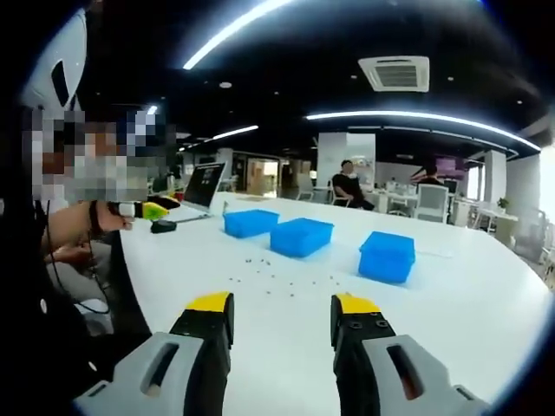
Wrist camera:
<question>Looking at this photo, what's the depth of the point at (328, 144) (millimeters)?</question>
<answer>about 4610 millimeters</answer>
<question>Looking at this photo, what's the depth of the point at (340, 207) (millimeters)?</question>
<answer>about 1157 millimeters</answer>
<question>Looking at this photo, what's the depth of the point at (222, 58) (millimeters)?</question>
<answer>about 1782 millimeters</answer>
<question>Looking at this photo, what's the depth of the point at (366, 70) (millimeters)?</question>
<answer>about 1630 millimeters</answer>
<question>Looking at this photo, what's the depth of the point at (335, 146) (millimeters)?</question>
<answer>about 4569 millimeters</answer>
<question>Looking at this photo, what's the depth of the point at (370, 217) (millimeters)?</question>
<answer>about 882 millimeters</answer>
